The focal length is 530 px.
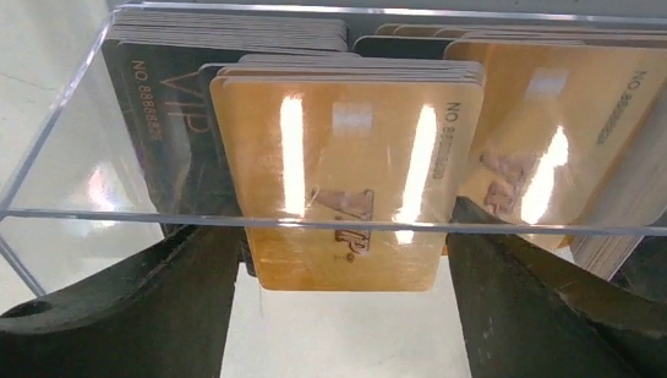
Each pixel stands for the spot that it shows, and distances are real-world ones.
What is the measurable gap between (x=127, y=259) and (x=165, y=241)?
0.011 meters

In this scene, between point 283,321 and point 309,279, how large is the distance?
4.51 inches

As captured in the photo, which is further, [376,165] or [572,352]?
[376,165]

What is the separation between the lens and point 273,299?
237 mm

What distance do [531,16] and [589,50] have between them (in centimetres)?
1.6

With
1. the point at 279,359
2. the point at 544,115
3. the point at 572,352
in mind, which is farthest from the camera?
the point at 279,359

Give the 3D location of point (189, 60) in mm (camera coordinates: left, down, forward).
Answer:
(32, -28, 114)

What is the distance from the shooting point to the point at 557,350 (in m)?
0.075

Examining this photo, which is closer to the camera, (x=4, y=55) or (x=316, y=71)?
(x=316, y=71)

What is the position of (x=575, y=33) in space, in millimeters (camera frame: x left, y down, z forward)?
(-56, -36, 119)

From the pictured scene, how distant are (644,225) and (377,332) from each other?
155mm

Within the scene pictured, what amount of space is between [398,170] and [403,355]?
0.647ft

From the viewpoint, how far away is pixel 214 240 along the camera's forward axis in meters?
0.122

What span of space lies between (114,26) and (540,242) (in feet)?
0.474

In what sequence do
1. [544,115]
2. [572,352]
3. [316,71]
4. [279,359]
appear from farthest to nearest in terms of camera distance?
1. [279,359]
2. [544,115]
3. [316,71]
4. [572,352]

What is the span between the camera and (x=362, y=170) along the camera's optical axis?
0.376 feet

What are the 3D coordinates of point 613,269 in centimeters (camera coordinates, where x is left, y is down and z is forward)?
(-8.2, 2.4, 15.4)

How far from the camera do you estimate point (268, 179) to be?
11.6cm

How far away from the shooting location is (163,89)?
11.9 centimetres

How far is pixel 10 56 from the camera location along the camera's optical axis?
0.442 ft

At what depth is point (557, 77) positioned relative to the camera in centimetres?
12.1

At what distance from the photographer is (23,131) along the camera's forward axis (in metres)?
0.156

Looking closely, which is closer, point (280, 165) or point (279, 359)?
point (280, 165)
